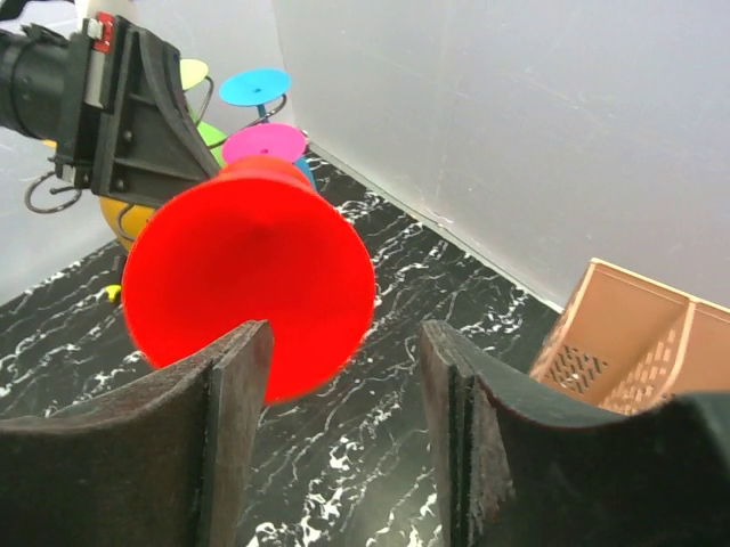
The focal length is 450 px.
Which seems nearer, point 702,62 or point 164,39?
point 702,62

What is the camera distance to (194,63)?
0.498 metres

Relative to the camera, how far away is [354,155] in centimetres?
89.8

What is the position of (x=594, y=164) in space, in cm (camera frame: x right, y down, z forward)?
(27.9, -13.8, 54.3)

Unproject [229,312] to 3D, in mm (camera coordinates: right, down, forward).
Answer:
(-50, 13, 166)

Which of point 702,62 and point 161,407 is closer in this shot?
point 161,407

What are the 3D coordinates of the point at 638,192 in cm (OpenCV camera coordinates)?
(32.0, -10.1, 52.2)

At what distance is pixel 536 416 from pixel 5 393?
794 mm

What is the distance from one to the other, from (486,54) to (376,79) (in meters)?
0.217

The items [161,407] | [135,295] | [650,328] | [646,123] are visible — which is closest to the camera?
[161,407]

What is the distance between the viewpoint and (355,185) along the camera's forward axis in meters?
0.874

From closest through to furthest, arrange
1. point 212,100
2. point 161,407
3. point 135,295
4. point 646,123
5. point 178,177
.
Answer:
point 161,407, point 135,295, point 178,177, point 646,123, point 212,100

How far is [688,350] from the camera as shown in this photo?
40.1cm

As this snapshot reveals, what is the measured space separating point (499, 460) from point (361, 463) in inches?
20.87

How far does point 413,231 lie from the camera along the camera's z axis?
2.596 ft

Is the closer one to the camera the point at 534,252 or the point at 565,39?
the point at 565,39

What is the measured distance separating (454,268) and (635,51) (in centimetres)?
38.3

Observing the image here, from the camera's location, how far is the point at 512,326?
66.7 centimetres

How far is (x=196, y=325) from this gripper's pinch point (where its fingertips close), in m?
0.055

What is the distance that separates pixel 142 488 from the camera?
6.2cm

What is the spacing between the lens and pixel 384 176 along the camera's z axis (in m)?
0.860

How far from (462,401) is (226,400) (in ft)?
0.167

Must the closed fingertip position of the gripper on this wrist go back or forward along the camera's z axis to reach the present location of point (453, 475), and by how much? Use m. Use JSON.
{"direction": "back", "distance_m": 0.052}

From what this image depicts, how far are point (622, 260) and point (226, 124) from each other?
0.733 m

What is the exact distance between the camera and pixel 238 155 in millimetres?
397

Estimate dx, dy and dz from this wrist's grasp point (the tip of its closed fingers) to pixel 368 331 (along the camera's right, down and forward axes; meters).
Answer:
(0.013, 0.063, 0.522)

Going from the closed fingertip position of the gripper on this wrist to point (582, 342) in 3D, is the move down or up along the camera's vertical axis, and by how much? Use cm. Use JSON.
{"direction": "down", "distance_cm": 5.2}
